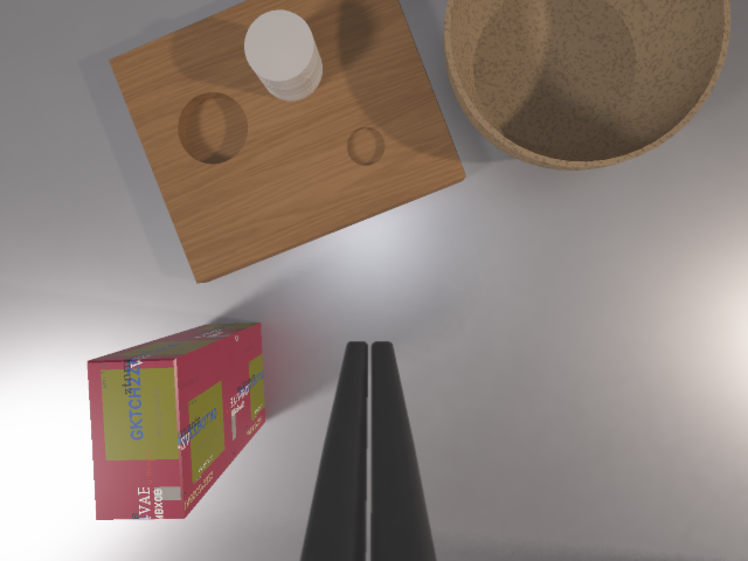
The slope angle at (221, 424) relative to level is 90 deg.
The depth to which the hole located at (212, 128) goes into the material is 10 millimeters.
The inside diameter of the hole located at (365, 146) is 24 millimeters.
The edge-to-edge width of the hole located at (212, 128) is 45 millimeters.
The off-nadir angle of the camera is 3 deg.
